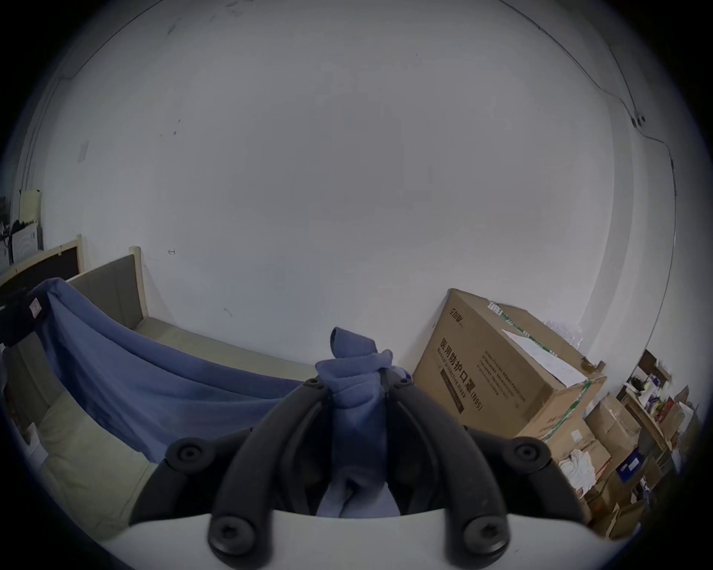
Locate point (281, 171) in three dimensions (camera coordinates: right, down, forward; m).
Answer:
(-0.267, -0.407, 0.650)

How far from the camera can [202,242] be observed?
0.714m

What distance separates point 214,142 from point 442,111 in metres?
0.895

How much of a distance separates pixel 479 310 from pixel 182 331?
52.57 inches

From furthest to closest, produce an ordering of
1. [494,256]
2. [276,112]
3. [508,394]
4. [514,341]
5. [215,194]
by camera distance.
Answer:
1. [494,256]
2. [215,194]
3. [276,112]
4. [514,341]
5. [508,394]

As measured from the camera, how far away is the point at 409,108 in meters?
0.581

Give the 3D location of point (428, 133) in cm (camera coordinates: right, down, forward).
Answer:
(26.6, -56.0, 61.9)

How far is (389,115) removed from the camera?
0.592 m

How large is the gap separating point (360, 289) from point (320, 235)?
260mm

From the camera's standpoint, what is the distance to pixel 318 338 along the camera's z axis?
891 mm

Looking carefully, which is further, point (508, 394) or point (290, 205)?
point (290, 205)

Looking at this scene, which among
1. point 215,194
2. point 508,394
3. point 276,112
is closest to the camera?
point 508,394

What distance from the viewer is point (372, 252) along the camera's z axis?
2.540 feet

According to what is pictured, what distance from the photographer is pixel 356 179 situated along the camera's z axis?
67.7 cm

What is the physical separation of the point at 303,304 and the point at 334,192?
0.447 meters

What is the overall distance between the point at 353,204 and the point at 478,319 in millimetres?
591

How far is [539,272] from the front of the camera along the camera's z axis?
83.3cm

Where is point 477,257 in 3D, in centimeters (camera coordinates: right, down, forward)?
(51.2, -11.7, 79.8)

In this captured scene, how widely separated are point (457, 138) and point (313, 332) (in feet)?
3.256

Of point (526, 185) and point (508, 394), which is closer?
point (508, 394)

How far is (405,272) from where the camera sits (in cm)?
80.8

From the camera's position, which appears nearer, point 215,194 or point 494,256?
point 215,194

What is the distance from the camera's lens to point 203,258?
73.8 centimetres
